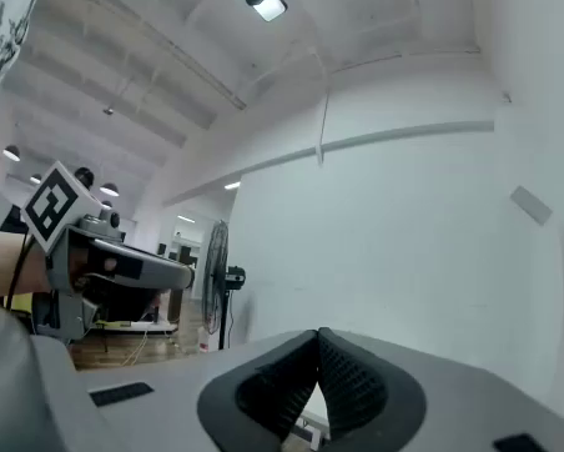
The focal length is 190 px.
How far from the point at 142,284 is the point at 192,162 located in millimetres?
4007

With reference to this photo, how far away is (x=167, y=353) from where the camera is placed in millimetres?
1937

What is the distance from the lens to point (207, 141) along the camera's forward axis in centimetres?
346.3

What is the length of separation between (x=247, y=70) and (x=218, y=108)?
43.26 inches

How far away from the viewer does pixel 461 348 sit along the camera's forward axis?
56.9cm

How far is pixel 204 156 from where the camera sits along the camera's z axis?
129.55 inches

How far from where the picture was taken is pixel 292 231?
4.954ft

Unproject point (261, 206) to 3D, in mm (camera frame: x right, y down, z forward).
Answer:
(-204, -189, 1870)

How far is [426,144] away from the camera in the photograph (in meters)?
1.00

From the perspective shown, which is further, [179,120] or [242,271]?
[179,120]

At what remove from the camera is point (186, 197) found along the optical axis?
3.55 meters

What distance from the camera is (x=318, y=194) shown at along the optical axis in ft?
4.78

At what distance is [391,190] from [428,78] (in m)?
1.13

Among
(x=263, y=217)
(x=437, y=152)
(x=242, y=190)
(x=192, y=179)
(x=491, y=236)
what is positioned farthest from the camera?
(x=192, y=179)

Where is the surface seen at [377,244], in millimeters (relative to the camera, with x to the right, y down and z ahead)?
(575, 109, 1044)

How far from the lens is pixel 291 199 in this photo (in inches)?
64.40

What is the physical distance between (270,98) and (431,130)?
7.428 feet

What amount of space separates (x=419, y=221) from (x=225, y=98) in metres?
3.13

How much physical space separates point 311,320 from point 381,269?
57.5cm

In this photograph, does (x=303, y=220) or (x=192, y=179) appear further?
(x=192, y=179)

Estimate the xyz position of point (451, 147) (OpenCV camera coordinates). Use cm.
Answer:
(107.3, -53.3, 88.5)

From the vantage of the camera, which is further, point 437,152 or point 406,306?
point 437,152

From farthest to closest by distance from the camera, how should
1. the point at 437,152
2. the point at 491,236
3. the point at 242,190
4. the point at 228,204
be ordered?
the point at 228,204
the point at 242,190
the point at 437,152
the point at 491,236
